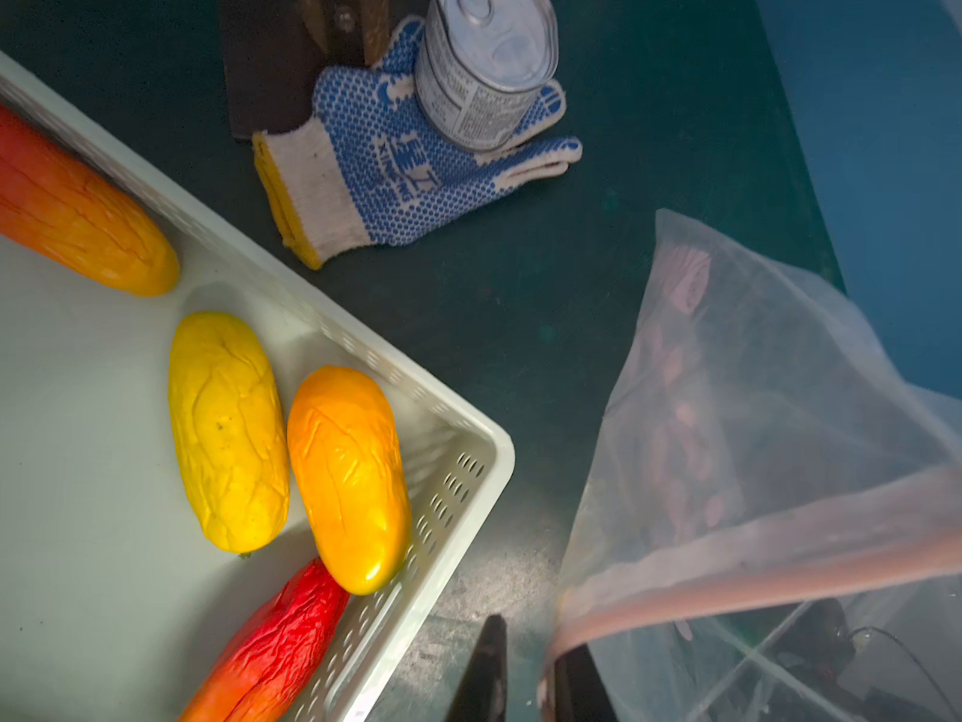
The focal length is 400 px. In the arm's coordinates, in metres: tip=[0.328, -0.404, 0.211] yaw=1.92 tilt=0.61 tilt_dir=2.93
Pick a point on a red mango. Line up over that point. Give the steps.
Red mango: at (277, 643)
Going straight down, the gripper lands at: (432, 486)
Offset right in the picture ≈ -0.081 m
Offset up in the picture ≈ -0.065 m
Picture right, in the arm's axes = (cos(yaw), sin(yaw)) = (cos(1.92), sin(1.92)) = (-0.342, 0.940)
Picture up, in the arm's axes = (-sin(yaw), cos(yaw)) = (-0.940, -0.342)
Move = offset right × picture right + offset up × picture up = -0.081 × (-0.342, 0.940) + (-0.065) × (-0.940, -0.342) = (0.089, -0.054) m
Goal = tip + move = (0.328, -0.404) + (0.089, -0.054) = (0.417, -0.458) m
Length of the move = √(0.089² + (-0.054)²) = 0.104 m
Lined up already (within 0.02 m)? 0.104 ≥ 0.02, so no
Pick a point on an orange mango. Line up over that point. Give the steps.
Orange mango: at (349, 479)
Going straight down, the gripper lands at: (432, 486)
Offset right in the picture ≈ -0.048 m
Offset up in the picture ≈ 0.012 m
Picture right, in the arm's axes = (cos(yaw), sin(yaw)) = (cos(1.92), sin(1.92)) = (-0.342, 0.940)
Picture up, in the arm's axes = (-sin(yaw), cos(yaw)) = (-0.940, -0.342)
Move = offset right × picture right + offset up × picture up = -0.048 × (-0.342, 0.940) + 0.012 × (-0.940, -0.342) = (0.005, -0.049) m
Goal = tip + move = (0.328, -0.404) + (0.005, -0.049) = (0.333, -0.453) m
Length of the move = √(0.005² + (-0.049)²) = 0.049 m
Lined up already (within 0.02 m)? 0.049 ≥ 0.02, so no
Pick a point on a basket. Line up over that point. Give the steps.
Basket: at (458, 476)
Going straight down, the gripper lands at: (432, 486)
Offset right in the picture ≈ 0.013 m
Offset up in the picture ≈ 0.008 m
Picture right, in the arm's axes = (cos(yaw), sin(yaw)) = (cos(1.92), sin(1.92)) = (-0.342, 0.940)
Picture up, in the arm's axes = (-sin(yaw), cos(yaw)) = (-0.940, -0.342)
Move = offset right × picture right + offset up × picture up = 0.013 × (-0.342, 0.940) + 0.008 × (-0.940, -0.342) = (-0.012, 0.009) m
Goal = tip + move = (0.328, -0.404) + (-0.012, 0.009) = (0.316, -0.395) m
Length of the move = √((-0.012)² + 0.009²) = 0.015 m
Lined up already (within 0.02 m)? 0.015 < 0.02, so yes
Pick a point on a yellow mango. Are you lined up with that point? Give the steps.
Yellow mango: at (226, 432)
Going straight down, the gripper lands at: (432, 486)
Offset right in the picture ≈ -0.104 m
Offset up in the picture ≈ 0.037 m
Picture right, in the arm's axes = (cos(yaw), sin(yaw)) = (cos(1.92), sin(1.92)) = (-0.342, 0.940)
Picture up, in the arm's axes = (-sin(yaw), cos(yaw)) = (-0.940, -0.342)
Move = offset right × picture right + offset up × picture up = -0.104 × (-0.342, 0.940) + 0.037 × (-0.940, -0.342) = (0.001, -0.110) m
Goal = tip + move = (0.328, -0.404) + (0.001, -0.110) = (0.329, -0.514) m
Length of the move = √(0.001² + (-0.110)²) = 0.110 m
Lined up (within 0.02 m)? 0.110 ≥ 0.02, so no
